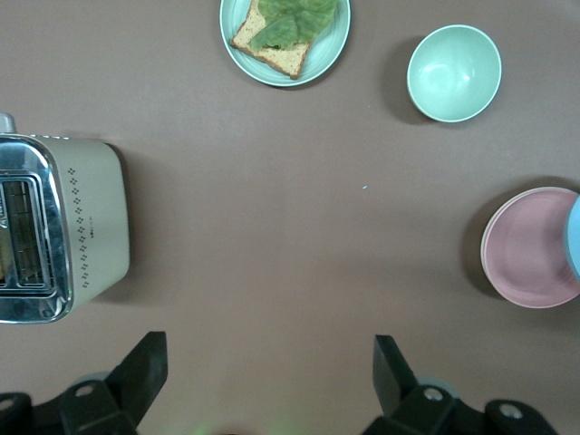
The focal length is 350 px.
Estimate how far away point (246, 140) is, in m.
0.589
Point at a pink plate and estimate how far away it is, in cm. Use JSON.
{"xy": [526, 267], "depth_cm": 58.9}
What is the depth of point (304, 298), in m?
0.634
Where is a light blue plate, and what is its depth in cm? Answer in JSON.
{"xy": [327, 47], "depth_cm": 55.1}
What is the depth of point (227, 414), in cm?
68.1
